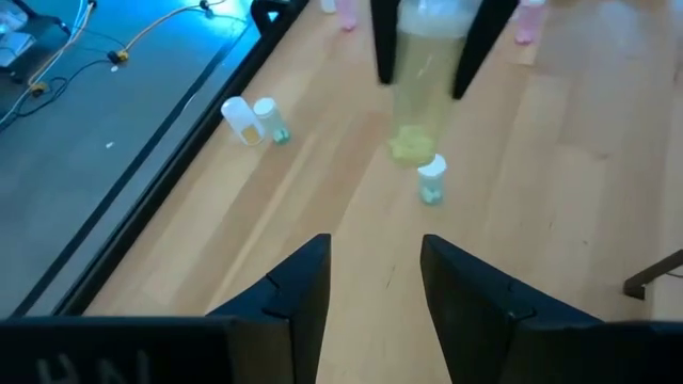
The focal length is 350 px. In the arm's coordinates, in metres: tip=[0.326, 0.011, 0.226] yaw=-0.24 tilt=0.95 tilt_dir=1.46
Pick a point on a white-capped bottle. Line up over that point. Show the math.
White-capped bottle: at (238, 113)
Going straight down, the gripper lands at: (403, 363)
Offset right in the picture ≈ -0.173 m
Offset up in the picture ≈ 0.276 m
Picture right, in the arm's axes = (cos(yaw), sin(yaw)) = (cos(-0.24), sin(-0.24)) = (0.971, -0.238)
Picture up, in the arm's axes = (-sin(yaw), cos(yaw)) = (0.238, 0.971)
Move = offset right × picture right + offset up × picture up = -0.173 × (0.971, -0.238) + 0.276 × (0.238, 0.971) = (-0.102, 0.309) m
Goal = tip + move = (0.326, 0.011) + (-0.102, 0.309) = (0.224, 0.320) m
Length of the move = √((-0.102)² + 0.309²) = 0.325 m
Lined up to begin with (within 0.02 m)? 0.325 ≥ 0.02, so no
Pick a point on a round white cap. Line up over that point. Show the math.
Round white cap: at (264, 107)
Going straight down, the gripper lands at: (403, 363)
Offset right in the picture ≈ -0.136 m
Offset up in the picture ≈ 0.271 m
Picture right, in the arm's axes = (cos(yaw), sin(yaw)) = (cos(-0.24), sin(-0.24)) = (0.971, -0.238)
Picture up, in the arm's axes = (-sin(yaw), cos(yaw)) = (0.238, 0.971)
Move = offset right × picture right + offset up × picture up = -0.136 × (0.971, -0.238) + 0.271 × (0.238, 0.971) = (-0.068, 0.296) m
Goal = tip + move = (0.326, 0.011) + (-0.068, 0.296) = (0.258, 0.307) m
Length of the move = √((-0.068)² + 0.296²) = 0.304 m
Lined up to begin with (within 0.02 m)? 0.304 ≥ 0.02, so no
